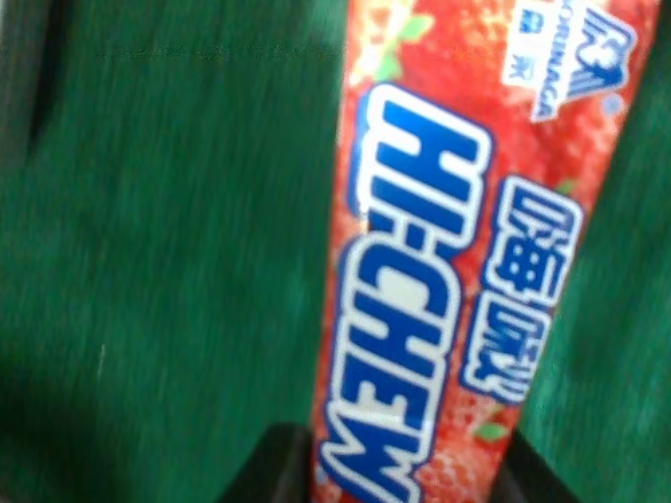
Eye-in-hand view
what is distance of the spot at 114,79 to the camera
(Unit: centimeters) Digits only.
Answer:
22.6
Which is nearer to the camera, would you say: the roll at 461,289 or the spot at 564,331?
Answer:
roll at 461,289
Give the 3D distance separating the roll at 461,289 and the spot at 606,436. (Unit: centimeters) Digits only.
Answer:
19.5
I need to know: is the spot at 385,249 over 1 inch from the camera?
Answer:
yes
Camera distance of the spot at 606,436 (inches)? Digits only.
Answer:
10.1
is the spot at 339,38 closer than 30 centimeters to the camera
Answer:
yes
